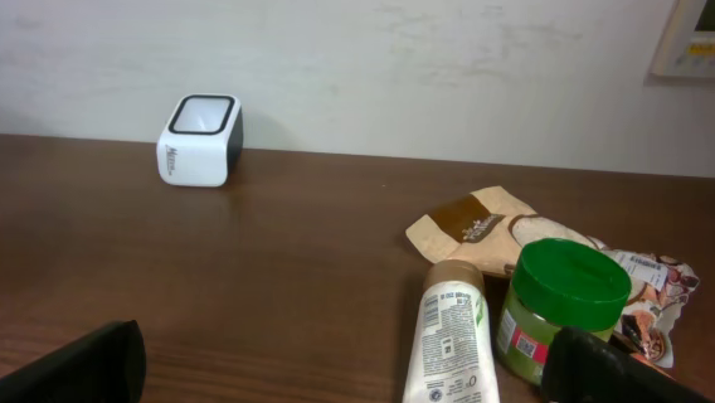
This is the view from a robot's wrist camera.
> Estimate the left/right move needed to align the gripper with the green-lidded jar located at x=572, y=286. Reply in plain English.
To line the gripper up with the green-lidded jar located at x=572, y=286, it needs to move 145 mm right.
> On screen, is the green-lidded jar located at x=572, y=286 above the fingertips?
Yes.
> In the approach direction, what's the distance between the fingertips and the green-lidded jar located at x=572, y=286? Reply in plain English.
The gripper's remaining advance to be level with the green-lidded jar located at x=572, y=286 is 136 mm.
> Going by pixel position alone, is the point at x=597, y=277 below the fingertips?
No.
